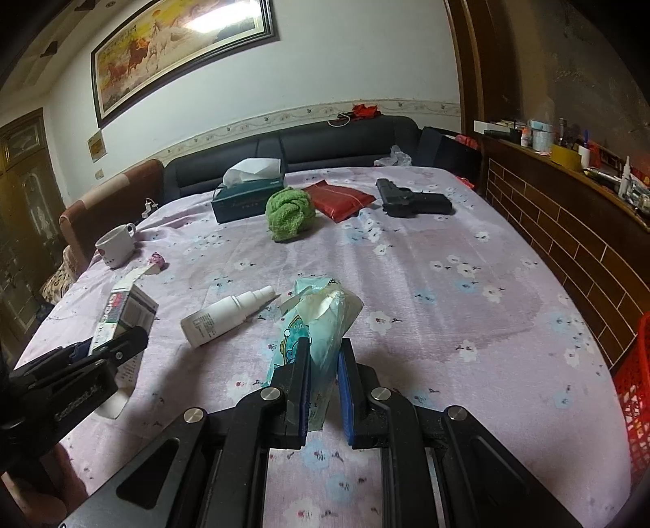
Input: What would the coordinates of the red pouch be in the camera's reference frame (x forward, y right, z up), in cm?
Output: 40.6, 3.3, 13.5
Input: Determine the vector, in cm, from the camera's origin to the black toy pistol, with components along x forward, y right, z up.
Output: 36.8, 14.5, 12.8
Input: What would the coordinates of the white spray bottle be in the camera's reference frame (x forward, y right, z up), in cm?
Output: 21.9, -8.5, -3.2
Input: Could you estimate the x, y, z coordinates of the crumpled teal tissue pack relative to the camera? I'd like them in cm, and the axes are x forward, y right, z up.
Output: 10.8, 0.1, -1.8
